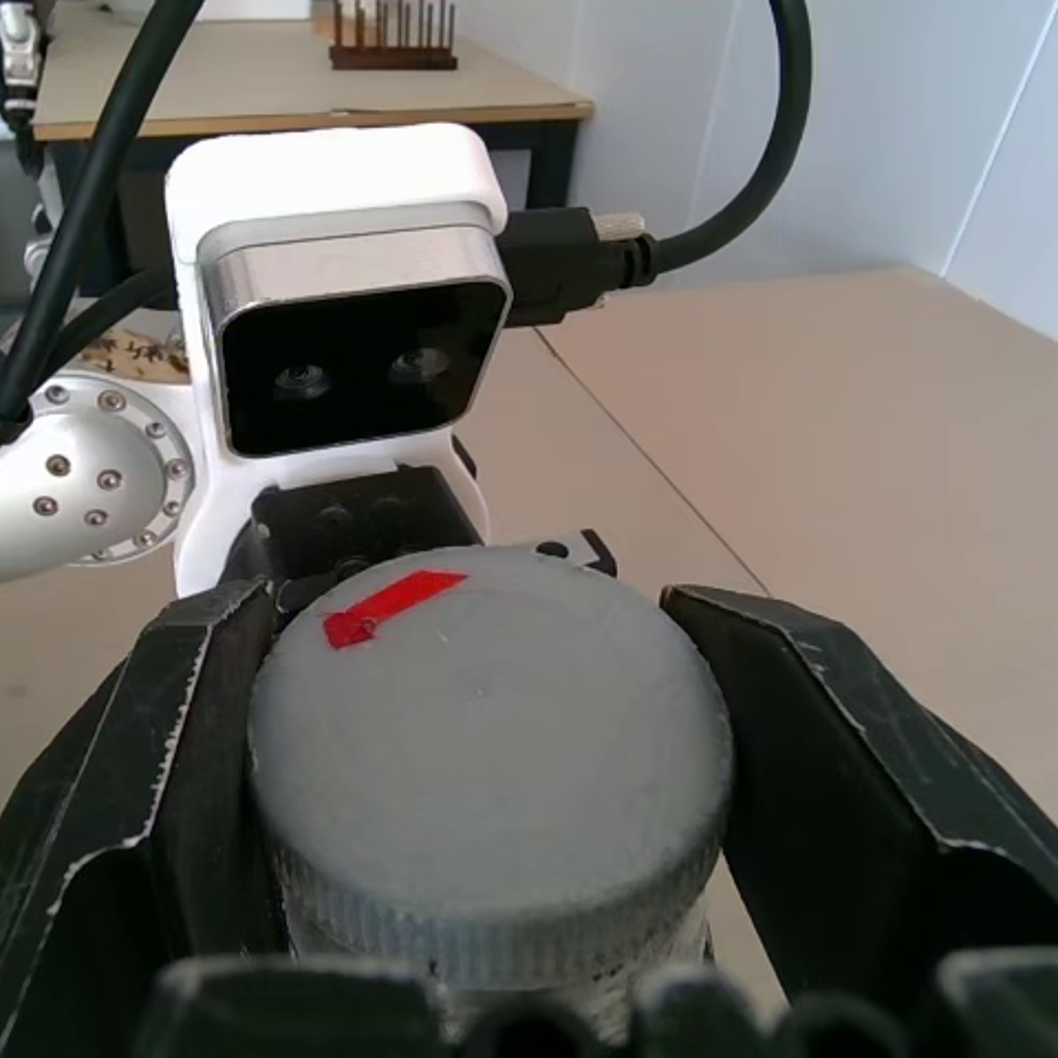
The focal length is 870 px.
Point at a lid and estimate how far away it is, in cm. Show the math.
Location: (492, 759)
Opposite edges: (250, 741), (723, 811)
Size in pixels = √((723 − 250)² + (811 − 741)²) = 478 px
Real size ≈ 4.2 cm
Distance = focal length × real size / size in pixels = 870 × 4.2 / 478 = 7.6 cm
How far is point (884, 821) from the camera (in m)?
0.06
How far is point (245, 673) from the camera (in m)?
0.09
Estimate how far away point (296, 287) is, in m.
0.11
